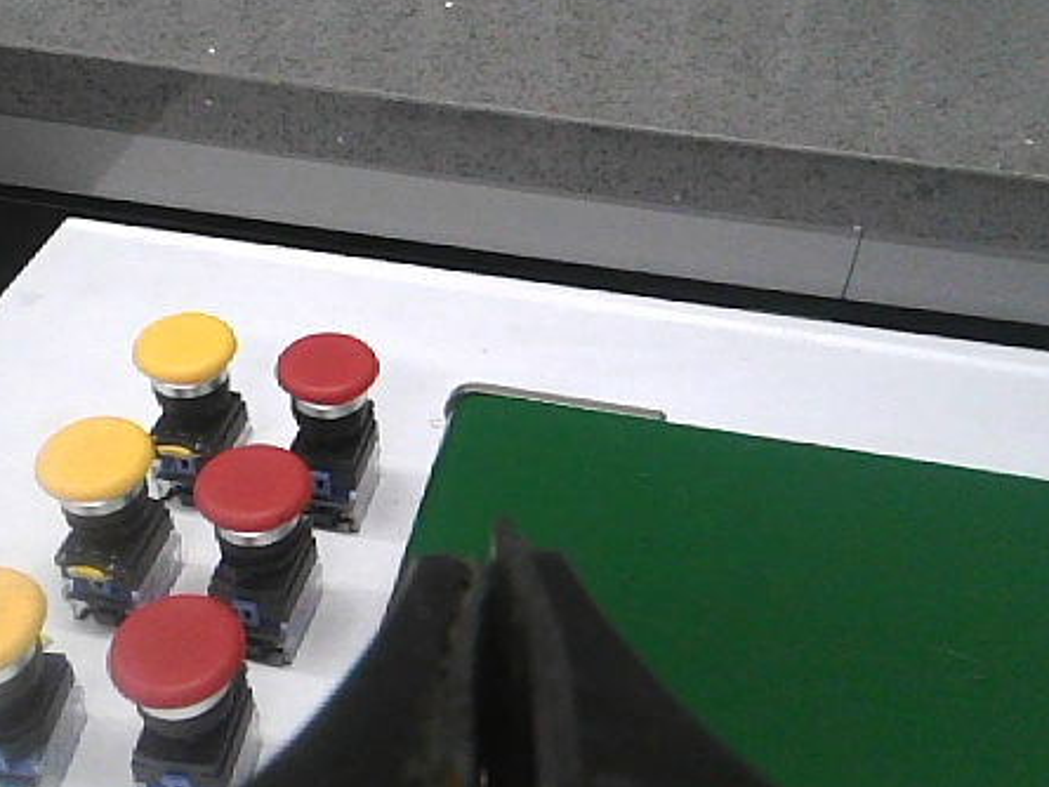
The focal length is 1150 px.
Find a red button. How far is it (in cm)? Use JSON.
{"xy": [177, 651], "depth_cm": 33.5}
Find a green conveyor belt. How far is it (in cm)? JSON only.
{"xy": [979, 663], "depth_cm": 34.5}
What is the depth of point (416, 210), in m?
0.598
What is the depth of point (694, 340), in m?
0.570
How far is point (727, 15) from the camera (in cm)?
63.0
